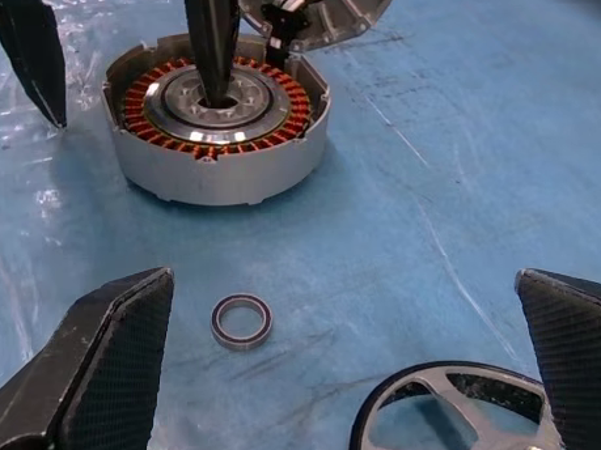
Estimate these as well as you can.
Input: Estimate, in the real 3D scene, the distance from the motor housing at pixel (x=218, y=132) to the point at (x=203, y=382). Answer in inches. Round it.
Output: 4in
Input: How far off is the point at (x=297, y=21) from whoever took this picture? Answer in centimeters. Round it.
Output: 23cm
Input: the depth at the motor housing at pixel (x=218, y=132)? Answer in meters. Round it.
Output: 0.20m
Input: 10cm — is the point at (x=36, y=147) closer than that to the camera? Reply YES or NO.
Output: NO
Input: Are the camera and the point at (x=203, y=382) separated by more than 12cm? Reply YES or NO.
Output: YES
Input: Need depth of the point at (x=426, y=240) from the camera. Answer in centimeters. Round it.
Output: 21cm
